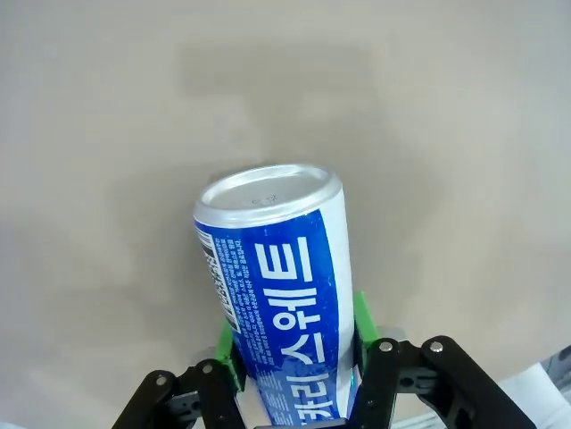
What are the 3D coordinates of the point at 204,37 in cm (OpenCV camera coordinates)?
(-3.3, -7.4, 11.4)

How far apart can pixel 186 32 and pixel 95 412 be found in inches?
9.94

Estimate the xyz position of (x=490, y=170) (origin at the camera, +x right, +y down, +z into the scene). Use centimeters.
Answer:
(11.3, -2.8, 15.4)

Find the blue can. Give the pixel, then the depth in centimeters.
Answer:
[276, 295], 10.1 centimeters

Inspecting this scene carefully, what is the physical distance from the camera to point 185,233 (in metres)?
0.143

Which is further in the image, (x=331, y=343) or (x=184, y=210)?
(x=184, y=210)

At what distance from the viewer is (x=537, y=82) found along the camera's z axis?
139 millimetres

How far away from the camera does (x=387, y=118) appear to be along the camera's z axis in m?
0.137

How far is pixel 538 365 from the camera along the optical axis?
39.1cm

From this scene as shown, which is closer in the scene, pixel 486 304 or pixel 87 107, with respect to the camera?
pixel 87 107

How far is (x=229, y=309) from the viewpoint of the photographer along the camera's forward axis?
4.42 inches

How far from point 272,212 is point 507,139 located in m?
0.147

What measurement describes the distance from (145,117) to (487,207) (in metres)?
0.184

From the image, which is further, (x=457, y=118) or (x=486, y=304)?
(x=486, y=304)

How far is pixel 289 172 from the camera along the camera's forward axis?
123mm

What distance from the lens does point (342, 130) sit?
0.449ft

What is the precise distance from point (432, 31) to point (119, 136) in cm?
15.0

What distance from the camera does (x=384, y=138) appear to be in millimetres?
140
